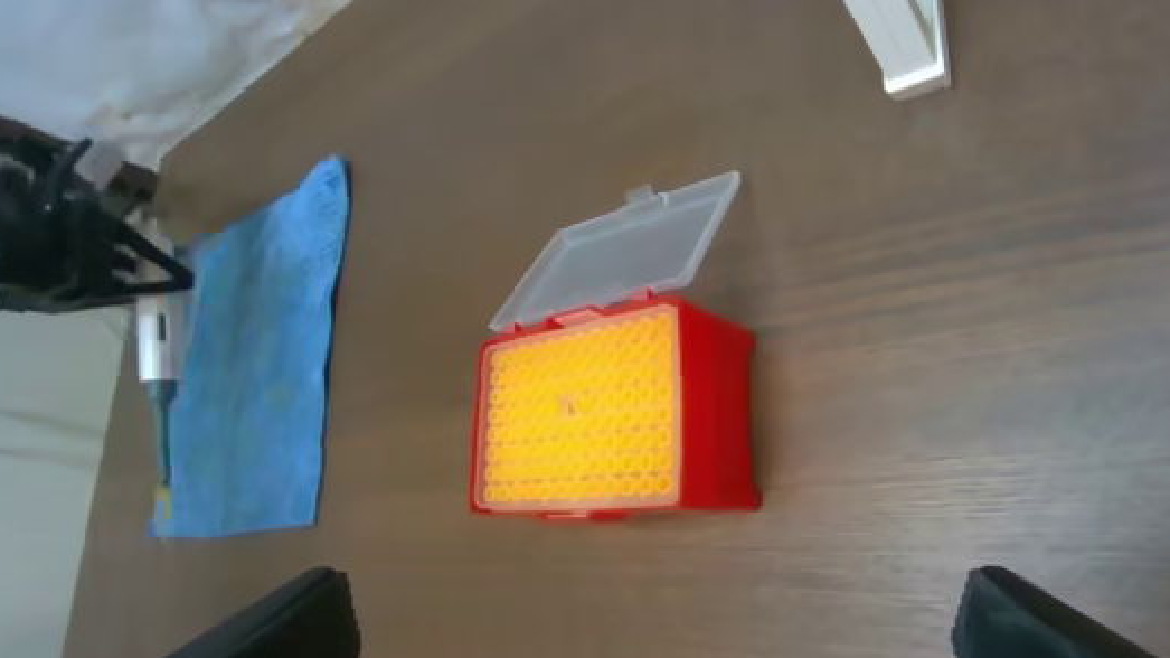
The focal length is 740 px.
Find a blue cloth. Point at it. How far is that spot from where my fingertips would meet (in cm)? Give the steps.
Where the fingertips would meet: at (655, 579), depth ≈ 9.9 cm
Blue cloth: at (247, 412), depth ≈ 63.6 cm
Ahead = object depth − fingertip depth = 63.6 − 9.9 = 53.7 cm
Right of the fingertips ≈ -35.5 cm
Down from the fingertips ≈ 2.1 cm
Total distance = √(ahead² + right² + down²) = √(53.7² + (-35.5)² + 2.1²) = 64.4 cm
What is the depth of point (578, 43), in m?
0.461
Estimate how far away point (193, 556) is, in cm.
64.6
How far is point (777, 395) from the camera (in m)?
0.321
